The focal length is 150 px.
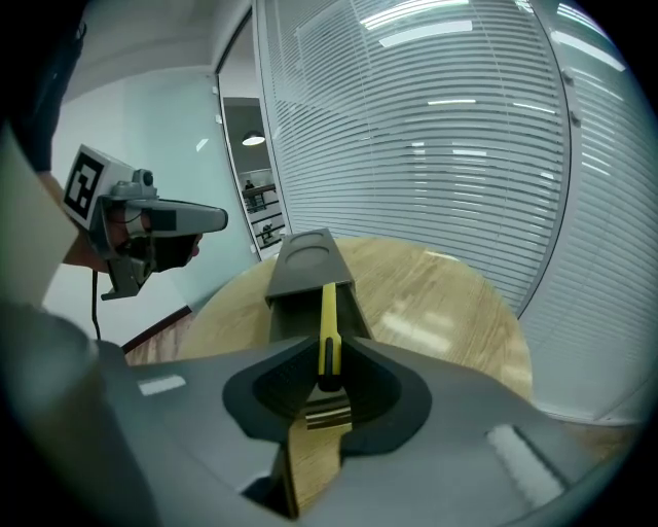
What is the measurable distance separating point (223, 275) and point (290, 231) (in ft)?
3.775

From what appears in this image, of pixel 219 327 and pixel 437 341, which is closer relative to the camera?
pixel 437 341

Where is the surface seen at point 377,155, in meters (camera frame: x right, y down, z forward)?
(0.148, -0.326, 0.420)

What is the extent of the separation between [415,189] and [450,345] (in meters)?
0.407

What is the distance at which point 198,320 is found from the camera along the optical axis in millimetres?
252

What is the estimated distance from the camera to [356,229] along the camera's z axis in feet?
1.993

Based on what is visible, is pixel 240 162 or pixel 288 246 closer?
pixel 288 246

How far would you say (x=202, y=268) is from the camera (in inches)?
52.20

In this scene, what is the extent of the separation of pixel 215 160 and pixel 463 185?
6.168ft

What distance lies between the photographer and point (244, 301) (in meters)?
0.296

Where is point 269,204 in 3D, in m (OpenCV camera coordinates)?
(-0.853, -0.795, 2.046)

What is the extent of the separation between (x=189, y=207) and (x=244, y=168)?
12.502ft

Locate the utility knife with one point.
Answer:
(329, 329)

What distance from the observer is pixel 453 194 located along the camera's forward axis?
0.331 meters

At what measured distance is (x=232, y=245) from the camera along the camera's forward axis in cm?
154.2

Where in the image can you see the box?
(303, 264)

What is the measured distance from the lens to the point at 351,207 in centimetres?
57.8

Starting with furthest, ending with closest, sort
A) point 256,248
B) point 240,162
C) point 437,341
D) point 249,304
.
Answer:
point 240,162 → point 256,248 → point 249,304 → point 437,341

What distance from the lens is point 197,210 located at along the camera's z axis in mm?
116
